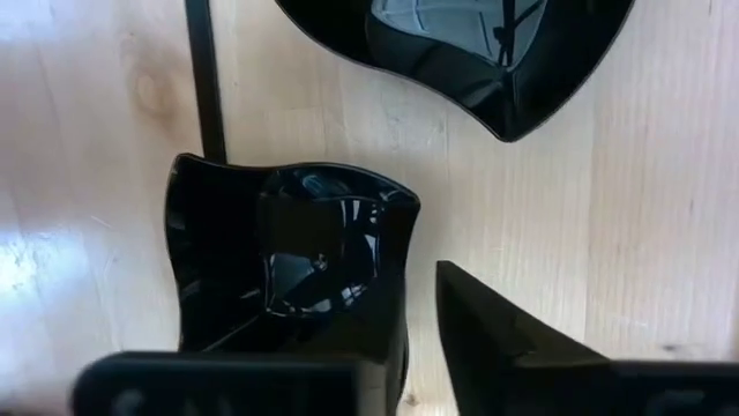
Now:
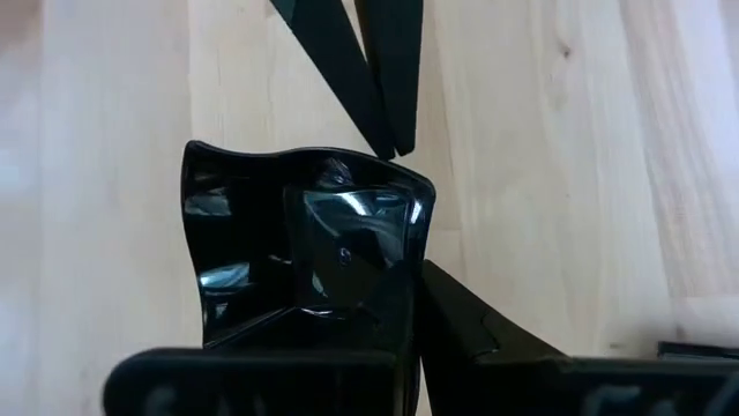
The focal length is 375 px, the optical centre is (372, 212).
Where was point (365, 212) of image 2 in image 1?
moved
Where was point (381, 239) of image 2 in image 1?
moved
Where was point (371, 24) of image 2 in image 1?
moved
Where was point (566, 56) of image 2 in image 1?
out of view
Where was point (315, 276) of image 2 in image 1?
moved
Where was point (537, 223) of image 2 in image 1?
out of view
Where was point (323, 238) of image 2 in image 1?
moved
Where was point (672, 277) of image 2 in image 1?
out of view
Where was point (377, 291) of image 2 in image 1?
on the gripper
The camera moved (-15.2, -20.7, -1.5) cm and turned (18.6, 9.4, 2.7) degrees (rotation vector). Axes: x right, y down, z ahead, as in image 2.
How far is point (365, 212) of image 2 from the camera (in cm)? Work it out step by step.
Same point in image 1: it moved, so can't triangulate
Depth by eye ≈ 11.5 cm
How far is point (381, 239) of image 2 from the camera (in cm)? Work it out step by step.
Same point in image 1: it moved, so can't triangulate
Depth by eye ≈ 11.5 cm
